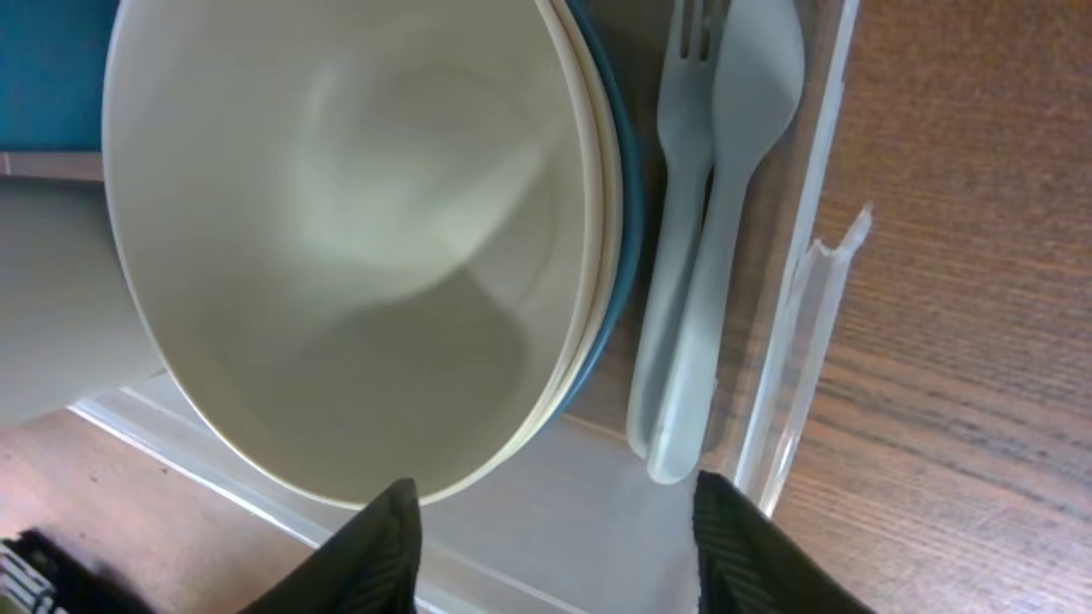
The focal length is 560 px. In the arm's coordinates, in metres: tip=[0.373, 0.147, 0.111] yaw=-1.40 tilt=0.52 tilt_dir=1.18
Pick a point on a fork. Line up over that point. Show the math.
Fork: at (685, 113)
Where the gripper would land: (687, 354)
Gap right in the picture ≈ -0.004 m
Gap up in the picture ≈ 0.084 m
Picture right, in the arm's axes = (cos(yaw), sin(yaw)) = (cos(-1.40), sin(-1.40)) = (0.170, -0.985)
Picture up, in the arm's axes = (-sin(yaw), cos(yaw)) = (0.985, 0.170)
Move = gap right × picture right + gap up × picture up = -0.004 × (0.170, -0.985) + 0.084 × (0.985, 0.170) = (0.082, 0.018) m
Target = tip + move = (0.373, 0.147) + (0.082, 0.018) = (0.455, 0.165) m
Length of the move = √(0.082² + 0.018²) = 0.084 m
Lined up to begin with (within 0.02 m)? 0.084 ≥ 0.02, so no
